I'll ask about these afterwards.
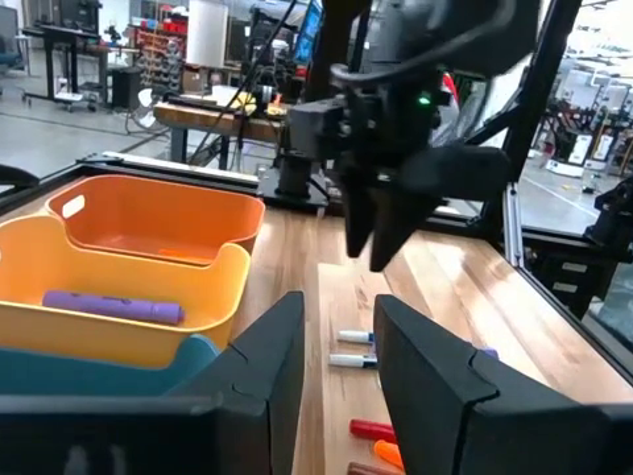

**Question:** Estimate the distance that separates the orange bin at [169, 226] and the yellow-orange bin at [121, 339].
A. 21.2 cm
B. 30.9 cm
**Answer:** B.

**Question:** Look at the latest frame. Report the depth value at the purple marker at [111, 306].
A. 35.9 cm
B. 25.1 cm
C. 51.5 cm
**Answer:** A.

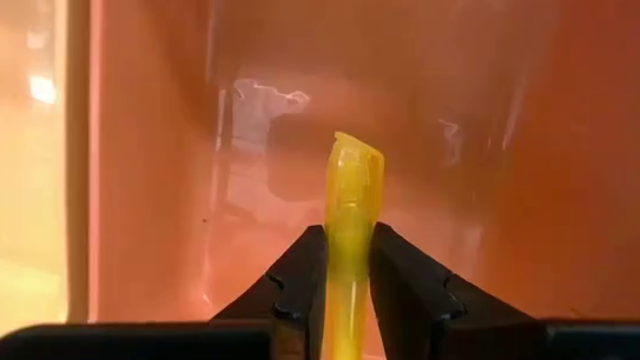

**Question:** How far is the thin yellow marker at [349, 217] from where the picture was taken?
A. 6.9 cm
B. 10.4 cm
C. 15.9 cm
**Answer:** B.

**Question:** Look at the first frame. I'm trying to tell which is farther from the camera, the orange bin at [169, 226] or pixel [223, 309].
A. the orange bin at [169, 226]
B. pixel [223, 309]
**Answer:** A.

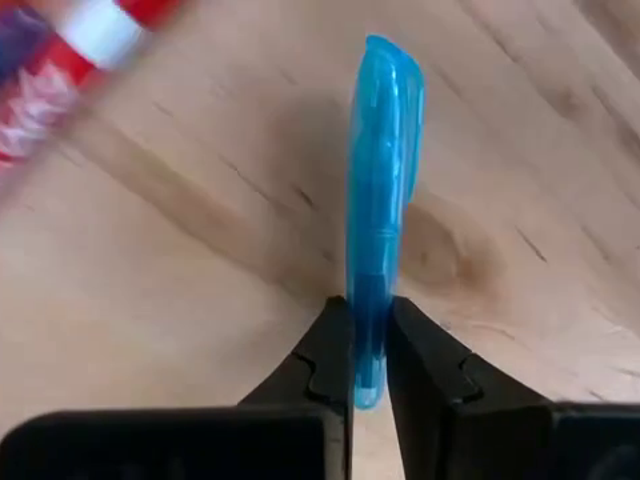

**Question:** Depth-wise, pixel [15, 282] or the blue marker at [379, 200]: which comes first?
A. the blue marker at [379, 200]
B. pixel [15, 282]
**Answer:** A.

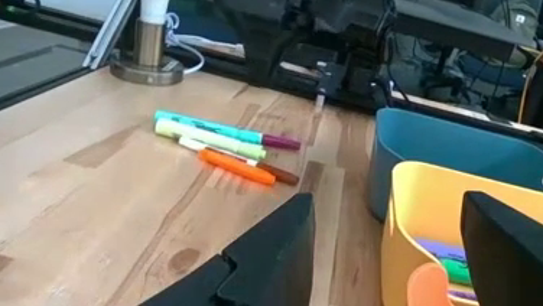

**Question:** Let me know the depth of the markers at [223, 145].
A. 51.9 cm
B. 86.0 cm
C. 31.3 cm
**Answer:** A.

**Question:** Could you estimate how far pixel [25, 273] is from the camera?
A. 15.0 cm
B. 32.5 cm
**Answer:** B.

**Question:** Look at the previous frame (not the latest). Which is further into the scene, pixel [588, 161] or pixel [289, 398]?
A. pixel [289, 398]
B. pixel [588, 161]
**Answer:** B.

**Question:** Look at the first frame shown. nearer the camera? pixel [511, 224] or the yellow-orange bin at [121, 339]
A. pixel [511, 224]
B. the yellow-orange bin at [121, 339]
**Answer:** B.

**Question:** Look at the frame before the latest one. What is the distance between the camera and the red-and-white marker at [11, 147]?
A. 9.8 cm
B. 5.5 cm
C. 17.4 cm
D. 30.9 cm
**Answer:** A.

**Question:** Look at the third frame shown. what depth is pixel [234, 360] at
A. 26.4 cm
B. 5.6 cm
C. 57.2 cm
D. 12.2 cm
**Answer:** D.

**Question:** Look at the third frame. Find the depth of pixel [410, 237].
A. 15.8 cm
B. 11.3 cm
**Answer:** B.

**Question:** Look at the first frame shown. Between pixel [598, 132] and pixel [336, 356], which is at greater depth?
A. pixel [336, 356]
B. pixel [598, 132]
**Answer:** B.

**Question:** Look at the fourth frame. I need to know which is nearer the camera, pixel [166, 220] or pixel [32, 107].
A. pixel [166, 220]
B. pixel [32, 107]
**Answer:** A.

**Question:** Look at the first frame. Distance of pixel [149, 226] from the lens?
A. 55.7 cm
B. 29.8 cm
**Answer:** A.

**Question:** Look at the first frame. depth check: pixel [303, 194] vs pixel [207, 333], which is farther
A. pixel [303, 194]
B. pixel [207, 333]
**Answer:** A.

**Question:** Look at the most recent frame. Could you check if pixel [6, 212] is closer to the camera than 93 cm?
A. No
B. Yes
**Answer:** B.

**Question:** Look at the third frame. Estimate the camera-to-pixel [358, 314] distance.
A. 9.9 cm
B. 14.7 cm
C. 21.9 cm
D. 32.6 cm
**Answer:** A.

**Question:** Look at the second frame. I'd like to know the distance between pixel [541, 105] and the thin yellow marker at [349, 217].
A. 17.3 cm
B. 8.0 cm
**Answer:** B.

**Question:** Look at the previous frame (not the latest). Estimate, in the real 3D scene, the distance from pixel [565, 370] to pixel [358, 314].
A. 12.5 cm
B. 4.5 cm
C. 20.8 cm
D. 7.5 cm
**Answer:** D.

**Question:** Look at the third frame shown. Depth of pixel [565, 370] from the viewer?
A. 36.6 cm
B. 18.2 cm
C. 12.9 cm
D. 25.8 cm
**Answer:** C.

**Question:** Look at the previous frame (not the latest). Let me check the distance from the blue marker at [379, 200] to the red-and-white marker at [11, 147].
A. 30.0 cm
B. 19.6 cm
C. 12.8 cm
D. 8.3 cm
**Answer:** D.

